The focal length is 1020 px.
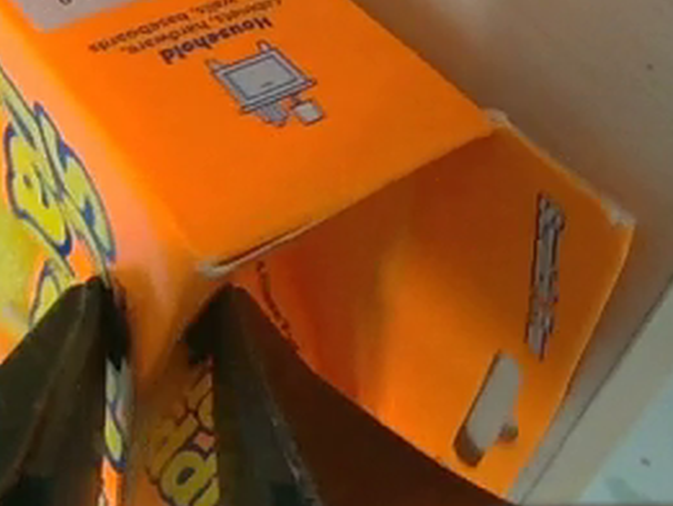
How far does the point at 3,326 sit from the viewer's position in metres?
0.185

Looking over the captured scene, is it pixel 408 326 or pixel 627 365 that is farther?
pixel 408 326

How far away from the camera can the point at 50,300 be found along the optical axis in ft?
0.525

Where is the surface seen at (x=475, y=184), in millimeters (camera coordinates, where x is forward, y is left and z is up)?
(134, -17, 9)

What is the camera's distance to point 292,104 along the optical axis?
0.390 ft

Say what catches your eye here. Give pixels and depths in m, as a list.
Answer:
- orange pack (150,50): 0.122 m

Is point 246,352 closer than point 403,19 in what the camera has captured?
Yes

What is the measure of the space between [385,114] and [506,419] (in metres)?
0.051

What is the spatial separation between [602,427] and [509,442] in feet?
0.041

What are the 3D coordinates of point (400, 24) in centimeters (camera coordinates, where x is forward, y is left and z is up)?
(14.6, -0.9, 3.3)

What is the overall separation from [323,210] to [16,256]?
8.2 centimetres

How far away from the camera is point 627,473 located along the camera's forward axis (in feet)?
0.786

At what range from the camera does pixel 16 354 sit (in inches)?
4.37

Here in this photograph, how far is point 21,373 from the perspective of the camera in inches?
4.16

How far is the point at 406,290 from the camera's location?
15.7 centimetres

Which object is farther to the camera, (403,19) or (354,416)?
(403,19)

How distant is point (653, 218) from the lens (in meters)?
0.119
